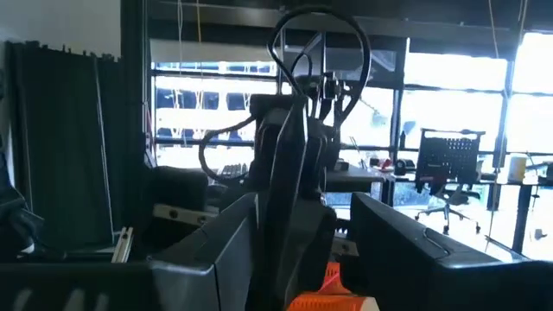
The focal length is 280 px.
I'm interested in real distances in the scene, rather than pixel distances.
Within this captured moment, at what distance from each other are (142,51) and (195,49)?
299.0cm

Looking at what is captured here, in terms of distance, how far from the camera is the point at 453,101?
3516 mm

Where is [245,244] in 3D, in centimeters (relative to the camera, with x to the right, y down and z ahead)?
(-1.1, 2.7, 8.3)

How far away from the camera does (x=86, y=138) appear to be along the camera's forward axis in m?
2.357

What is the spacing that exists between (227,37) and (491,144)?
11.742 feet

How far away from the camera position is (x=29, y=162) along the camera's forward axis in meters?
2.310

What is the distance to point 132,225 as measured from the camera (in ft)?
1.803

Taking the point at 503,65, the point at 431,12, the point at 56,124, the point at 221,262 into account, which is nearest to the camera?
the point at 221,262

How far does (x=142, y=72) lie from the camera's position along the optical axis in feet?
1.800

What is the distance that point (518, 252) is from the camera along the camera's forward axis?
8.954 ft

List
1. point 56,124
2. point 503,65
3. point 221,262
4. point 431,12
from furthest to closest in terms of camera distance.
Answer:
point 503,65
point 431,12
point 56,124
point 221,262

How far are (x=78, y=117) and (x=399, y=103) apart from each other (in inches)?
133.86

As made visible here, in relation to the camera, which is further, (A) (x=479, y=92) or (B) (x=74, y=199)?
(A) (x=479, y=92)

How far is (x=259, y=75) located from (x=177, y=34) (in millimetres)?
1046

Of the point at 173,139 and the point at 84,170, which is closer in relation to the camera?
the point at 84,170

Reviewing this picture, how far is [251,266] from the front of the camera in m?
0.092

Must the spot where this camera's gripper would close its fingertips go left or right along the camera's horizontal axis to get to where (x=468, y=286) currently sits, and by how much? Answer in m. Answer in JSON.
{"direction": "right", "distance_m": 0.022}

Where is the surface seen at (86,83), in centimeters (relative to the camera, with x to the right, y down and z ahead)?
(-163.0, -60.2, 232.4)

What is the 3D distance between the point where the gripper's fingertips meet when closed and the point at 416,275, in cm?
5.0

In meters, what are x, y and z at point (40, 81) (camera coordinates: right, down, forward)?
(-1.960, -0.598, 2.252)

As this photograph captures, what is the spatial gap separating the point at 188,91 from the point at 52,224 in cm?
188.2

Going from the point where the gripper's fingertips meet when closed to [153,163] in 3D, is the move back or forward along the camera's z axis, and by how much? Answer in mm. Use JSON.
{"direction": "forward", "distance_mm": 461}

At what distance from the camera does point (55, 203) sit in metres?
2.372

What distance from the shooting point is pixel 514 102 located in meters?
3.556

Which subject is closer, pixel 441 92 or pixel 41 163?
pixel 41 163

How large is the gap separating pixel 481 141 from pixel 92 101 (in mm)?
3184

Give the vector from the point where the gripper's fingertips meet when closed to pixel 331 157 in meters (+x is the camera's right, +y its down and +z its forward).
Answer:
(0.028, -0.017, 0.110)
